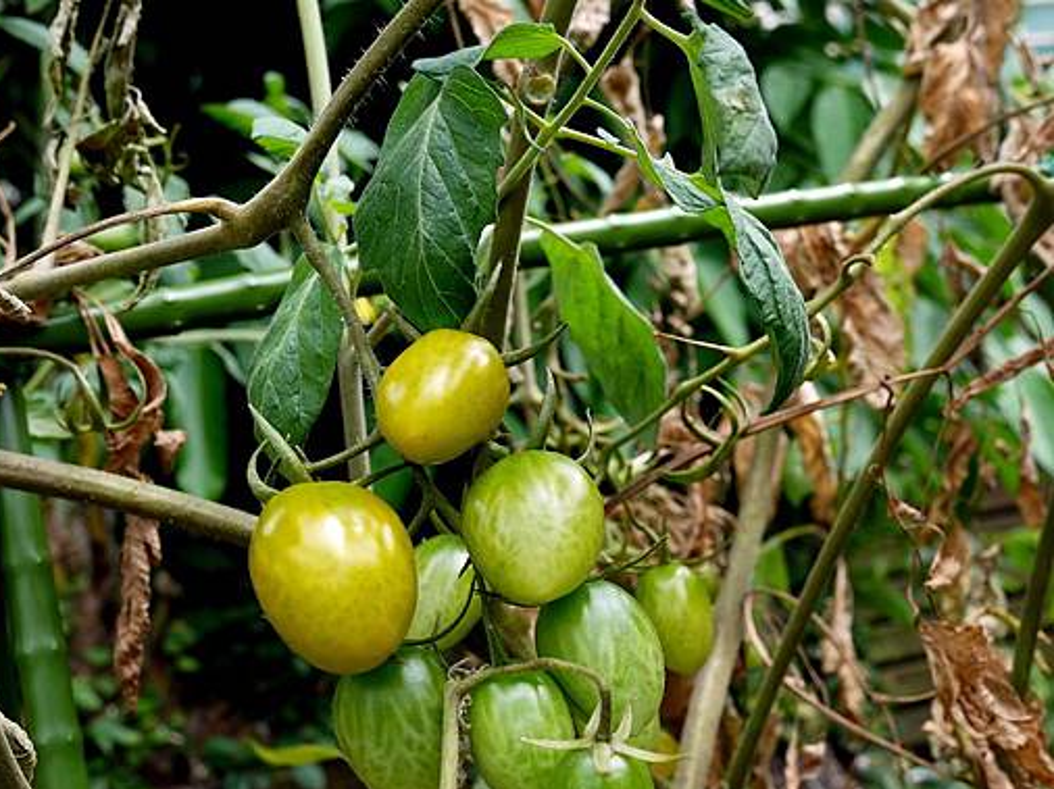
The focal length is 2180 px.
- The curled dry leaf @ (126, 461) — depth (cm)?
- roughly 57.9 cm
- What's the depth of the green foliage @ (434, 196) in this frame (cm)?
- roughly 44.2 cm
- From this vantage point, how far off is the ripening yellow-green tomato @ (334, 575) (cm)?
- roughly 41.7 cm
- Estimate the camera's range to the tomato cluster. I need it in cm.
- roughly 46.1 cm
